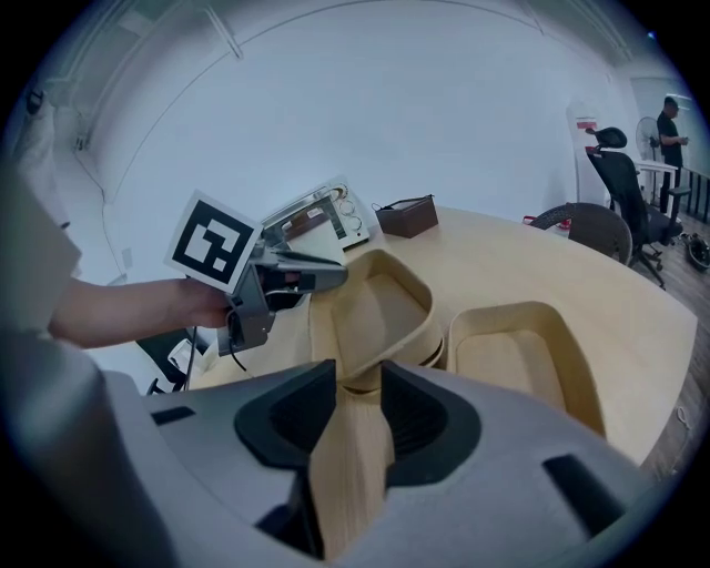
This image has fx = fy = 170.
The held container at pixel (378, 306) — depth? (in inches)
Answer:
8.1
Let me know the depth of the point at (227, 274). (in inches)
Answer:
4.6
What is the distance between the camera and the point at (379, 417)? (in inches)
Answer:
5.6
